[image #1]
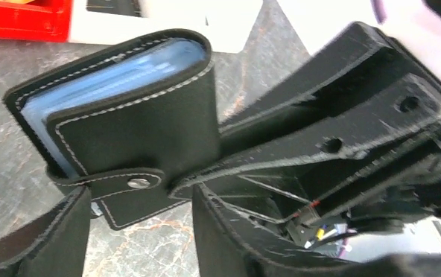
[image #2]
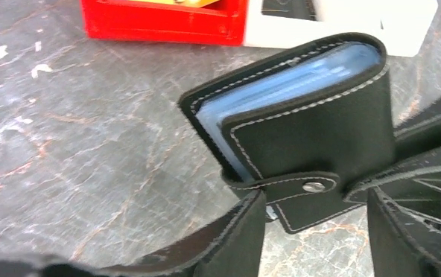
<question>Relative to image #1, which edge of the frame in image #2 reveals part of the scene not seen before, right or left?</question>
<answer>left</answer>
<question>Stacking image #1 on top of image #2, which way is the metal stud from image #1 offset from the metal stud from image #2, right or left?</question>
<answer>left</answer>
